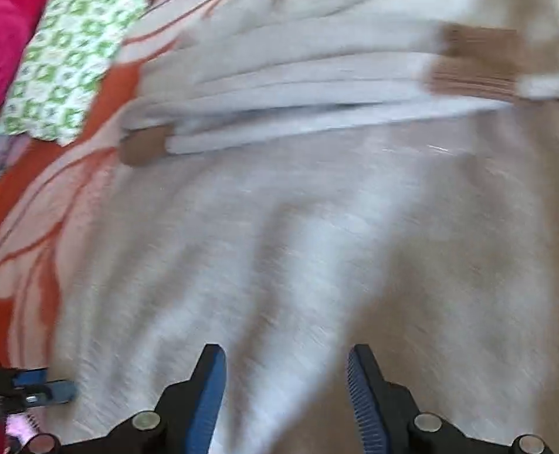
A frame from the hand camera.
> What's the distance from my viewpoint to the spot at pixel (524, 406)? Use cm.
10.7
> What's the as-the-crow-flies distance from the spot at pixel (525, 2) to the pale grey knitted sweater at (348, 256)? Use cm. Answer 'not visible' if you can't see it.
23.7
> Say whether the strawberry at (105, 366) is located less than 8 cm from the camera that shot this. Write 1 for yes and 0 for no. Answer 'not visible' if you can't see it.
not visible
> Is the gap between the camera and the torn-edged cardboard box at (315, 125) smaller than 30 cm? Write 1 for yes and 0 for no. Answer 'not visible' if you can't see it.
not visible
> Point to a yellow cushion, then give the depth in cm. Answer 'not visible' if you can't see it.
not visible
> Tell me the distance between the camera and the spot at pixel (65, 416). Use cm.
23.0
